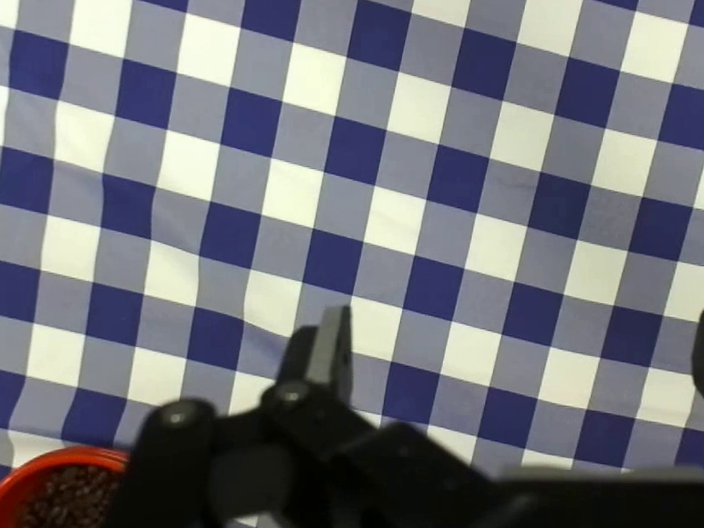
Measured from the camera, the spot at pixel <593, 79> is 17.4 inches away.
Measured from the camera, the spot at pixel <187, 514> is 3.5 inches away.
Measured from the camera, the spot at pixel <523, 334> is 18.7 inches away.
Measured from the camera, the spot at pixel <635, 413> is 18.8 inches away.
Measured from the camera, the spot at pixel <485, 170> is 18.1 inches away.
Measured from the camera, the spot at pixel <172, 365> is 19.8 inches away.
